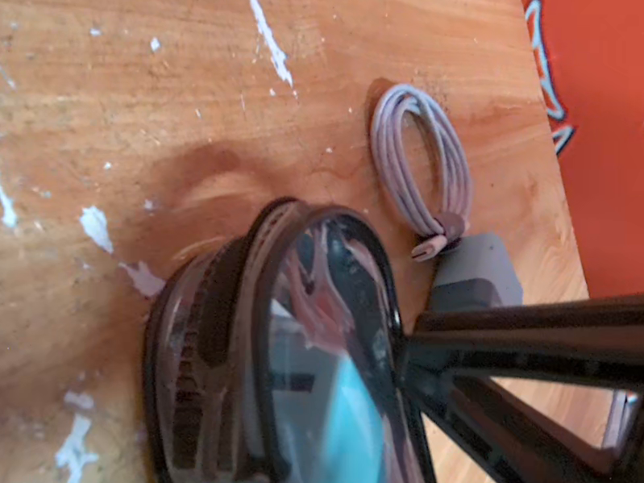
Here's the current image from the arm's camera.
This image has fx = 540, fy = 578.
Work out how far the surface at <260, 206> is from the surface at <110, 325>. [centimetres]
roughly 6.0 cm
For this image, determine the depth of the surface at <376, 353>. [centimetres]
roughly 13.2 cm
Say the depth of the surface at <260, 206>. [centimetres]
roughly 15.7 cm
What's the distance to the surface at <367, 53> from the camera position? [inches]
roughly 9.1 in
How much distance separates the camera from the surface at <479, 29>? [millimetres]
roughly 369 mm
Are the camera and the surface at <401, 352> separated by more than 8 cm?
yes
